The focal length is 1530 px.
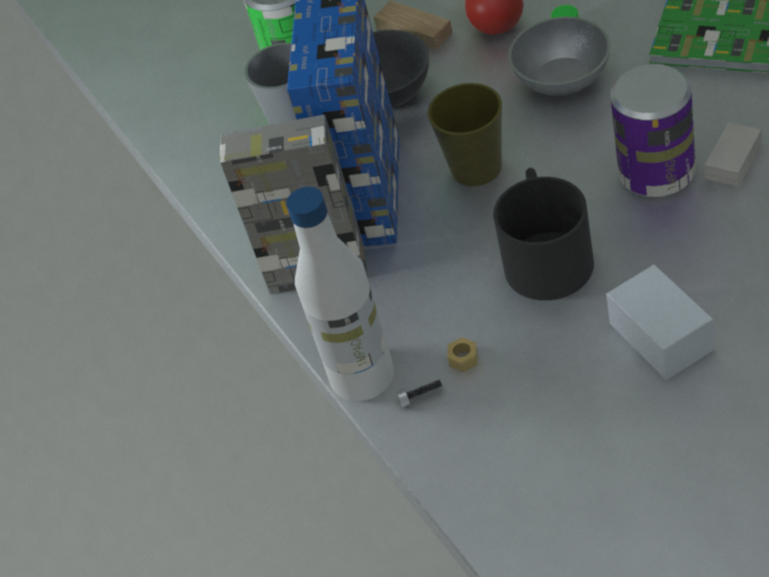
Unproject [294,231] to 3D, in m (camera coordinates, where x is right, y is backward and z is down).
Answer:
(-0.084, -1.418, -0.053)

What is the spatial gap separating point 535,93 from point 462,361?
364 mm

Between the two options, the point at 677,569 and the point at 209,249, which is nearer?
the point at 677,569

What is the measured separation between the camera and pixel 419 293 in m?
1.448

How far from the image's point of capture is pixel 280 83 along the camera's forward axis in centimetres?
161.4

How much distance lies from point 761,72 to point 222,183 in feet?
1.847

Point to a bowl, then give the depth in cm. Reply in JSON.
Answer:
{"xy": [559, 55], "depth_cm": 161.9}

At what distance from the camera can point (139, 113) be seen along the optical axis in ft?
5.570

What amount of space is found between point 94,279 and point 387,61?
45.70 inches

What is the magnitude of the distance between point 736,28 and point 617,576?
64.5 centimetres

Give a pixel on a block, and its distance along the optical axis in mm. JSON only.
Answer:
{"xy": [414, 23], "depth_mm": 1679}

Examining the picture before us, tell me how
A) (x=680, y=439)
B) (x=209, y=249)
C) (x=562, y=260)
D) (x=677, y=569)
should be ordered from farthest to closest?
(x=209, y=249) > (x=562, y=260) > (x=680, y=439) > (x=677, y=569)

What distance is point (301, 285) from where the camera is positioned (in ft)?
4.201

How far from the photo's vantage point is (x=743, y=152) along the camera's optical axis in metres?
1.461

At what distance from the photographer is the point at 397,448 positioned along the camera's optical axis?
133.6cm

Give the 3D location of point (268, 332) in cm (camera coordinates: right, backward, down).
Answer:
(-19.1, -251.7, 7.2)

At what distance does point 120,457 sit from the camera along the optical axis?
94.68 inches

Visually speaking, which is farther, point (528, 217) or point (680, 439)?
point (528, 217)

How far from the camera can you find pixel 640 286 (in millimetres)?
1346
